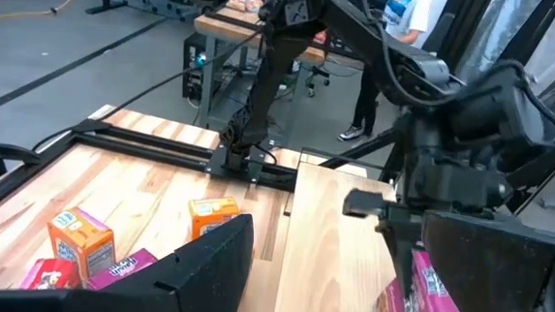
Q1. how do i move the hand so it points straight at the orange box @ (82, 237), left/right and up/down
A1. Left 0.303 m, then down 0.162 m

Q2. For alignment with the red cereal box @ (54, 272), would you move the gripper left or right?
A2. Left

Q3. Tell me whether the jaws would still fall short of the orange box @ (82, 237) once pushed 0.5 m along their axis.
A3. No

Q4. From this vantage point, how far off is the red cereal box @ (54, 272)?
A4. 0.355 m

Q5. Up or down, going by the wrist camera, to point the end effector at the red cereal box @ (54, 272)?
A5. Down

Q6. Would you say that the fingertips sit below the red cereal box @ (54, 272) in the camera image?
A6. No

